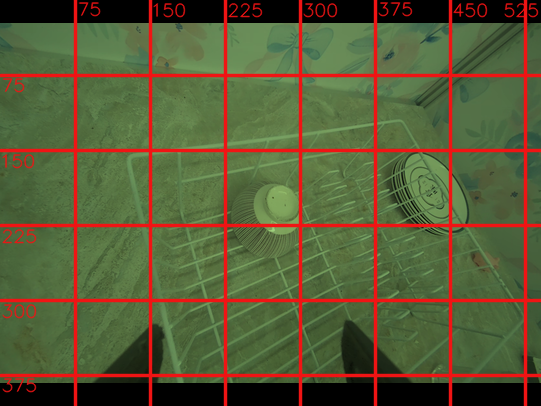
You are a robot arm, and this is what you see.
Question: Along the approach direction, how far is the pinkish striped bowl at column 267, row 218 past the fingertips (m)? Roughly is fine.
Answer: 0.18 metres.

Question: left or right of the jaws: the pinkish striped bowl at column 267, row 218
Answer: Right.

